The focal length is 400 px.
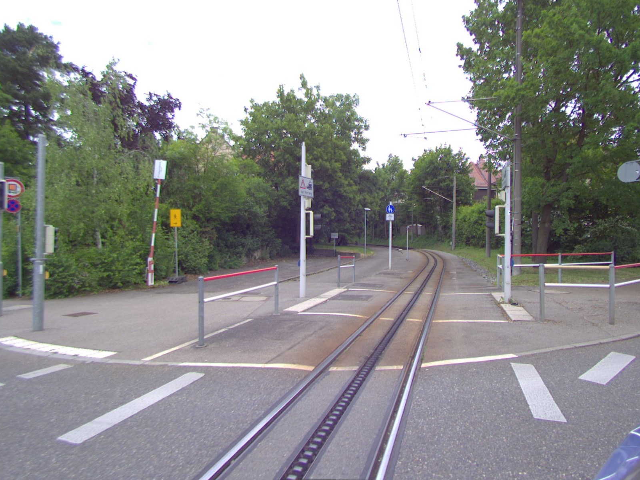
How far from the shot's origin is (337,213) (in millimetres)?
29644

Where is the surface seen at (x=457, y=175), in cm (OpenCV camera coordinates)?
(1679, -756, 4821)

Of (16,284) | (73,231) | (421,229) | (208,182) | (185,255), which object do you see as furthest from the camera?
(421,229)

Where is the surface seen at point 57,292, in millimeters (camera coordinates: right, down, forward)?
(-8077, 1540, 12307)

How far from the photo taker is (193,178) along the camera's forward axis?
18731 mm

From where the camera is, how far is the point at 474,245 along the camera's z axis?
39.2 metres

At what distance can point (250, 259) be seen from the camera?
2430cm

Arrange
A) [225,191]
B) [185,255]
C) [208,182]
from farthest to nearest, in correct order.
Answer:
1. [208,182]
2. [225,191]
3. [185,255]

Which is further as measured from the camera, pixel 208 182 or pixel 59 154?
pixel 208 182

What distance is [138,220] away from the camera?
1444cm

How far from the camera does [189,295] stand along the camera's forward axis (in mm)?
11576

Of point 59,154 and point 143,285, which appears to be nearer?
point 59,154

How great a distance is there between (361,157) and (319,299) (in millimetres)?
23542

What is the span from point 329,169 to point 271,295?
57.4 feet

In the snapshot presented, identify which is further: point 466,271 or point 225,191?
point 225,191

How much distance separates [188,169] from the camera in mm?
19179

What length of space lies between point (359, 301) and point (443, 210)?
151 ft

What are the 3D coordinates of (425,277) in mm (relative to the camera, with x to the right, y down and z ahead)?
(4127, 1418, 15485)

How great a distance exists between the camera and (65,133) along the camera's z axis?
12474 millimetres

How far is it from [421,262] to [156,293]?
1674 centimetres

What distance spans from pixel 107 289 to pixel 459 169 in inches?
1845

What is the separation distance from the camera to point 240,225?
2386cm

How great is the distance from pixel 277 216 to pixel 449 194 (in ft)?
94.1
